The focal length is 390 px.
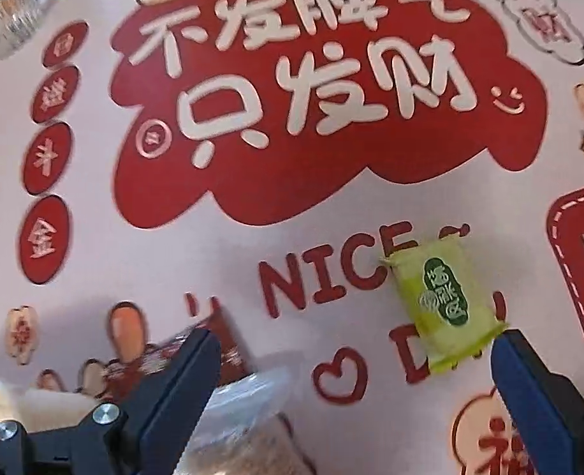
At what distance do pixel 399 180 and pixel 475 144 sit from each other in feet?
0.20

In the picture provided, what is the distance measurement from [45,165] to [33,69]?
0.13 metres

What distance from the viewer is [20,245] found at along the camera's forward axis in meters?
0.24

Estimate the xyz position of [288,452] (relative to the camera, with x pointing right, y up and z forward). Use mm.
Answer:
(-5, -99, 162)

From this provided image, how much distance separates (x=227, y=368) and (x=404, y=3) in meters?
0.30

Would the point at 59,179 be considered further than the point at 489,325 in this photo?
Yes

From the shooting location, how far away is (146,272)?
0.22m

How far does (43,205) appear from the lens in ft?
0.81

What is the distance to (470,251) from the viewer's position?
0.690ft

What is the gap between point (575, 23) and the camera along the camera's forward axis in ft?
0.88

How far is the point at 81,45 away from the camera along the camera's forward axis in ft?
0.98

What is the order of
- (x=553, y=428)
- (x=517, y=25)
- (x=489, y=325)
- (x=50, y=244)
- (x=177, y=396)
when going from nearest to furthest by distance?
(x=553, y=428) < (x=177, y=396) < (x=489, y=325) < (x=50, y=244) < (x=517, y=25)

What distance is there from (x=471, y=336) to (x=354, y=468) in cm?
9.4

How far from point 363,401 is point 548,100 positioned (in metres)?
0.25

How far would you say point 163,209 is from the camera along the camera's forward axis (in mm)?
236

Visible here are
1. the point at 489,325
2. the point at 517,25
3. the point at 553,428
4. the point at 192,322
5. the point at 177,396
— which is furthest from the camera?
the point at 517,25

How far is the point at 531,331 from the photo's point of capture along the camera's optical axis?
0.629ft

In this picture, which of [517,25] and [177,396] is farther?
[517,25]

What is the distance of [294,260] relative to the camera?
218mm

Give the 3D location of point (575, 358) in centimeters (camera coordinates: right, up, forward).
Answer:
(16.7, -7.5, 18.2)

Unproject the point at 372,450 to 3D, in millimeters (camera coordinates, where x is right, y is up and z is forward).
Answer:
(39, -113, 182)

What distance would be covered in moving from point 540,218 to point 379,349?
0.13 m

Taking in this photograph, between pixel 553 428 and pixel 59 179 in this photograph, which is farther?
pixel 59 179
